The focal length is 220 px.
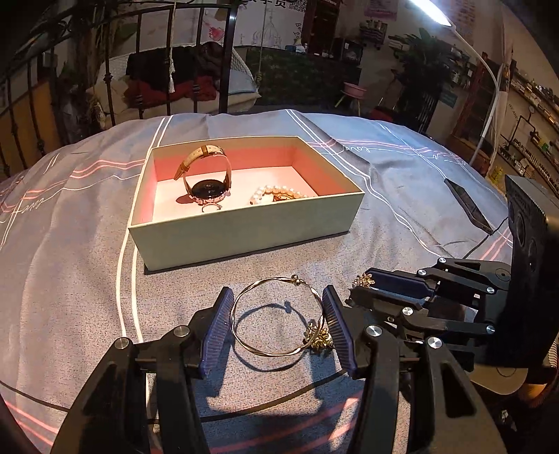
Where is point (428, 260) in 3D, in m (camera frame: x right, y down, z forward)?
(0.166, 0.028, 0.196)

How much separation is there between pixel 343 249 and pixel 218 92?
1.386m

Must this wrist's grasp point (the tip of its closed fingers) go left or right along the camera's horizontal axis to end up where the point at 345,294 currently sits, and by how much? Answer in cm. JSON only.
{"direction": "right", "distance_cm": 5.4}

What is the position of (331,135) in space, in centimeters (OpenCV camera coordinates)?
(10.9, -20.8, 40.4)

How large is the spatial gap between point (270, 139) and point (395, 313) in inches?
9.79

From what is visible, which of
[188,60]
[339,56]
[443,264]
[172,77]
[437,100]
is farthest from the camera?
[339,56]

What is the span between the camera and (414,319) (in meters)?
0.100

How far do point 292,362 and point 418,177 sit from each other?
0.392 metres

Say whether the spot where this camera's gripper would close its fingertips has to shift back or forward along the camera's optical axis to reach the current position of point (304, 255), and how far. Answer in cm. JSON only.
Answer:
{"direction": "forward", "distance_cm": 5.7}

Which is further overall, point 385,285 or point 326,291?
point 385,285

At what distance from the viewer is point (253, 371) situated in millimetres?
114

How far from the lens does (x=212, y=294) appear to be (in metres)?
0.149

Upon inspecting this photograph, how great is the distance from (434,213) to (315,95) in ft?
9.140

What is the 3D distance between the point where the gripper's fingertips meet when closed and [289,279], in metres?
0.034

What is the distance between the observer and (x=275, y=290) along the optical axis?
16.0cm

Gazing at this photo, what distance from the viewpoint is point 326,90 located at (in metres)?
2.391

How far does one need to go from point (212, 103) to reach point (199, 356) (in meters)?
1.403

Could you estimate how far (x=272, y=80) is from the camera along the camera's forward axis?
1963 mm

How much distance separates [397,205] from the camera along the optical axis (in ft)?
0.897

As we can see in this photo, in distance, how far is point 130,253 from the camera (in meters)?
0.157

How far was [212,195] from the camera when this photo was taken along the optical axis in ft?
0.730

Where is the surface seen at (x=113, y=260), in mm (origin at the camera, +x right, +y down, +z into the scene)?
(-144, 22, 145)

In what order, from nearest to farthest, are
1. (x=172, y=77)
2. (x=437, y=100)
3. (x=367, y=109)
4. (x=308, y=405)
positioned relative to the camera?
(x=308, y=405) → (x=172, y=77) → (x=437, y=100) → (x=367, y=109)

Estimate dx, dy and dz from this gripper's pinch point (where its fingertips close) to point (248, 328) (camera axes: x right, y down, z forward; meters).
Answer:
(-0.020, 0.028, 0.005)

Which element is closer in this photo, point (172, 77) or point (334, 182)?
point (334, 182)

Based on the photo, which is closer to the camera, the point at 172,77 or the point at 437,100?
the point at 172,77

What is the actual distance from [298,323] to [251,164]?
22.0cm
